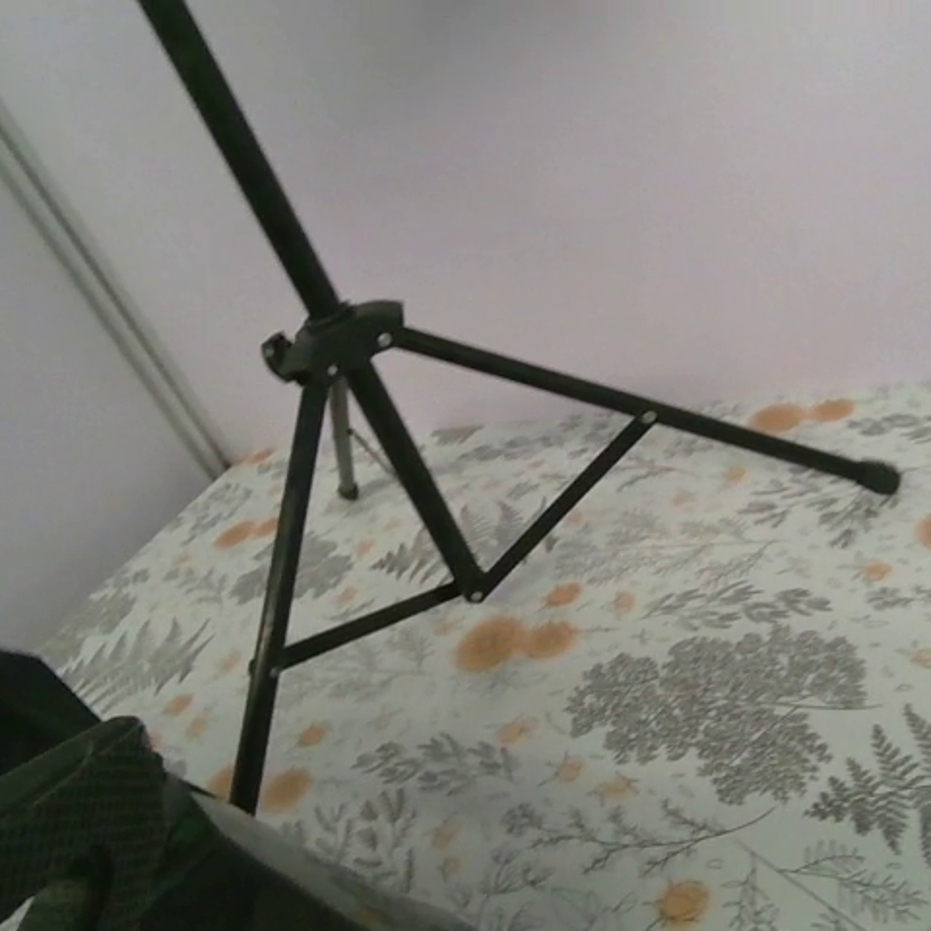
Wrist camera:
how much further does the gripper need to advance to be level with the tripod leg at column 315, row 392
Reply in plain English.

Only counting the approach direction, the tripod leg at column 315, row 392 is forward of the fingertip plane by 31.9 centimeters.

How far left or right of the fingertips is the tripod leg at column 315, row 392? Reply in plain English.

Lining my fingers up with the tripod leg at column 315, row 392 takes a sideways move of 13.4 centimeters to the left.

